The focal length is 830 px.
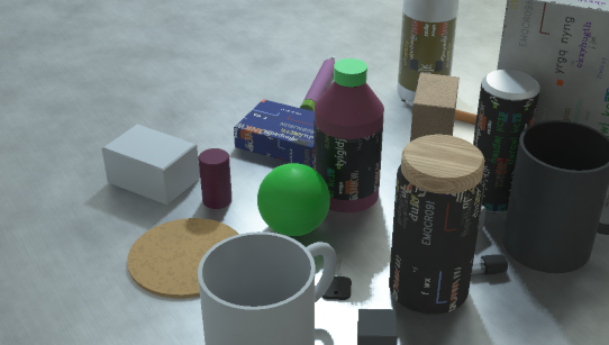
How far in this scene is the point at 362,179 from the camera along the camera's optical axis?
78.2cm

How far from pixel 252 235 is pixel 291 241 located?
31 mm

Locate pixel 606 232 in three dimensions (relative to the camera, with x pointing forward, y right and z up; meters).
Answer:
(0.733, 0.272, -0.054)

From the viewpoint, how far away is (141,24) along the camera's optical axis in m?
1.145

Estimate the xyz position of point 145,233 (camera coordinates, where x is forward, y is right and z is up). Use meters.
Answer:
(0.772, -0.145, -0.056)

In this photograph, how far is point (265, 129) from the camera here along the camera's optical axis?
87.6cm

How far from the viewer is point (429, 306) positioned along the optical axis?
67.4 centimetres

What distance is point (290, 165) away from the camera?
751mm

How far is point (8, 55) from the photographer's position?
106.8 cm

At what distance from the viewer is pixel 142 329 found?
678 millimetres

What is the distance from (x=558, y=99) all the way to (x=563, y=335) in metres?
0.225

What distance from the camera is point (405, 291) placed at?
67.8cm

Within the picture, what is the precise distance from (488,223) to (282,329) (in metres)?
0.280

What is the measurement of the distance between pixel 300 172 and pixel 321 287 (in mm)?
117
